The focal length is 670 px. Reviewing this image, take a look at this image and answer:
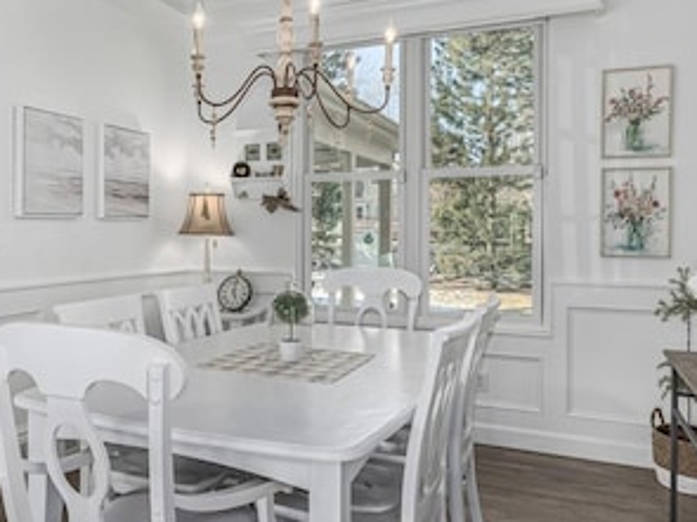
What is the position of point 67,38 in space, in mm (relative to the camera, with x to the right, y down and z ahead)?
(-1609, -1269, 3593)

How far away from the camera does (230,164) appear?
4763 mm

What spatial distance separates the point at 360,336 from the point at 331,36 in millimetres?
2143

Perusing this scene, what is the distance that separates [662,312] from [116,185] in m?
3.03

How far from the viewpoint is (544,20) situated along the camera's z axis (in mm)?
3894

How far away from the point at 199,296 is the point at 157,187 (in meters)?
1.57

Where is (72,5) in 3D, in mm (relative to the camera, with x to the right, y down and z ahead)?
(-1598, -1472, 3624)

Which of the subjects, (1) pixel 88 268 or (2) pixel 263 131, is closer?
(1) pixel 88 268

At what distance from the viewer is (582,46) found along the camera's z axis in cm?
388

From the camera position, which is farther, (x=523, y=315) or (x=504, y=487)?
(x=523, y=315)

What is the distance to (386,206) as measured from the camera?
4340 mm

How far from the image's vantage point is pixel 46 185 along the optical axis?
341cm

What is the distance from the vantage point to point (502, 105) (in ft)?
13.4

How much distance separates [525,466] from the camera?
3.71 metres

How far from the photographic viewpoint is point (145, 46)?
424cm

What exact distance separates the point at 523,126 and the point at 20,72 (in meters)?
2.84

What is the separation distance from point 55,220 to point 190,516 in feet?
7.59

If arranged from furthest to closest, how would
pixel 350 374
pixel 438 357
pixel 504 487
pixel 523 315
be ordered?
pixel 523 315, pixel 504 487, pixel 350 374, pixel 438 357

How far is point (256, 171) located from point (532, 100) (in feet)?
6.09

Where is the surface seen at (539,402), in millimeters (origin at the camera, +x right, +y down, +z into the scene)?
(1056, 792, 3966)

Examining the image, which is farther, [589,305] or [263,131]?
[263,131]

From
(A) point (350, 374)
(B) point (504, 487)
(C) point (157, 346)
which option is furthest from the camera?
(B) point (504, 487)

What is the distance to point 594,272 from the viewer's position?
3.91 meters
